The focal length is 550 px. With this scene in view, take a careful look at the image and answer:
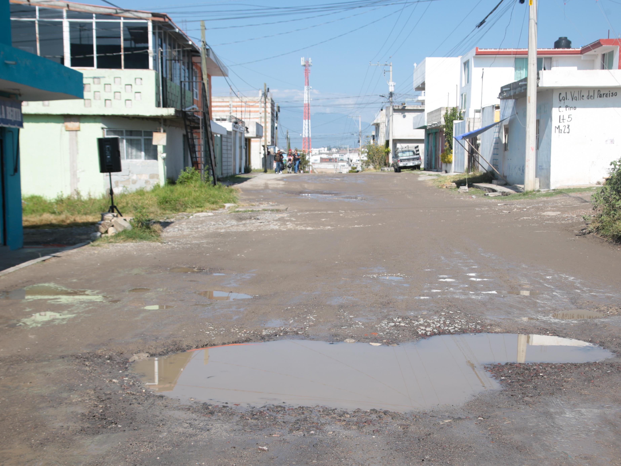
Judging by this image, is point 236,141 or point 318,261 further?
point 236,141

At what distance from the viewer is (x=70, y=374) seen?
4784mm

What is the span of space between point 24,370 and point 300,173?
1389 inches

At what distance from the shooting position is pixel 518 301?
703cm

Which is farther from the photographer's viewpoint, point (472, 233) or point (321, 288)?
point (472, 233)

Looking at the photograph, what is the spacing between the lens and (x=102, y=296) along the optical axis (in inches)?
299

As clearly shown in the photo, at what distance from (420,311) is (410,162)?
37959mm

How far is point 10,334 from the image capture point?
5892mm

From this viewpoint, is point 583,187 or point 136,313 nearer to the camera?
point 136,313

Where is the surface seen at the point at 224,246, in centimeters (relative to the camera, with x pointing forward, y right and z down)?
(1170, -185, 28)

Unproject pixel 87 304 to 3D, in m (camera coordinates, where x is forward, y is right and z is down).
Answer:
(7.14, -2.90, 0.93)

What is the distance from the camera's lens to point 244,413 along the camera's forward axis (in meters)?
4.05

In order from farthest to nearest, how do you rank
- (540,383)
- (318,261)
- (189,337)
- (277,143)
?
(277,143), (318,261), (189,337), (540,383)

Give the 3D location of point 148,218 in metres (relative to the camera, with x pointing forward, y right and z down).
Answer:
(15.76, -4.65, -0.42)

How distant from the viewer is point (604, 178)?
15807 mm

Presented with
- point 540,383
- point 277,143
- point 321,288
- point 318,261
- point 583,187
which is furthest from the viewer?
point 277,143

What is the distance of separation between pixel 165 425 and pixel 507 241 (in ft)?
30.4

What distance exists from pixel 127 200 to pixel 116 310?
1265 centimetres

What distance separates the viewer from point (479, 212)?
53.0 ft

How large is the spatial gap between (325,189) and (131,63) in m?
10.3

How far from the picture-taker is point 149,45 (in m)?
20.7

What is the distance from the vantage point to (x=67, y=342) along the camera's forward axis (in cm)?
563

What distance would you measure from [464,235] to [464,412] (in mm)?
8818
